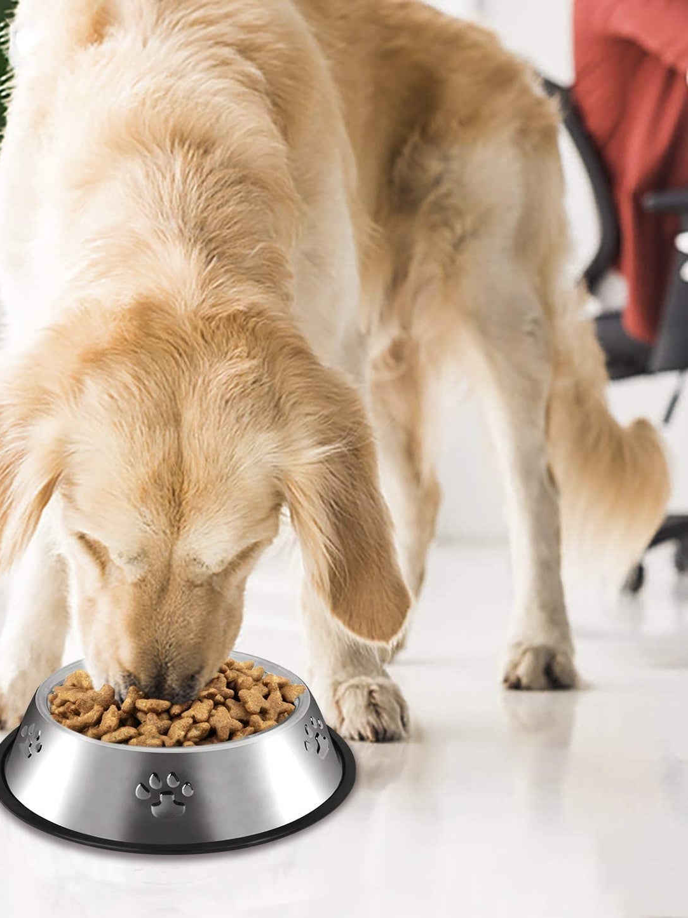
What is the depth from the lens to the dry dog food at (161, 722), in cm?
135.3
